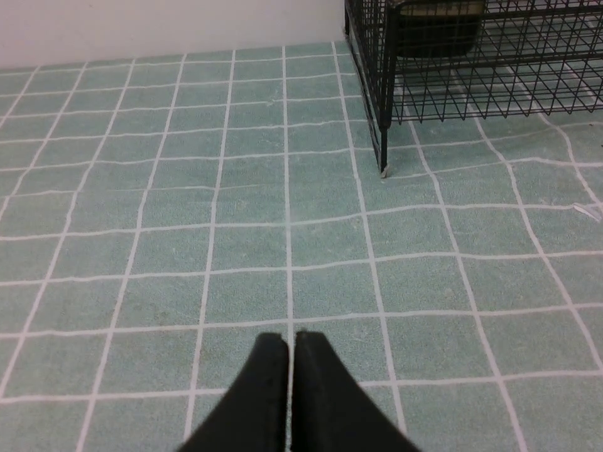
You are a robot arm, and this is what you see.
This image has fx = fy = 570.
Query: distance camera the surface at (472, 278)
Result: 32.0 cm
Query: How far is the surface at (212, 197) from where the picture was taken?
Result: 38.1 cm
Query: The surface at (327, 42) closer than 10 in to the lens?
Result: No
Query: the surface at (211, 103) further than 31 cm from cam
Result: Yes
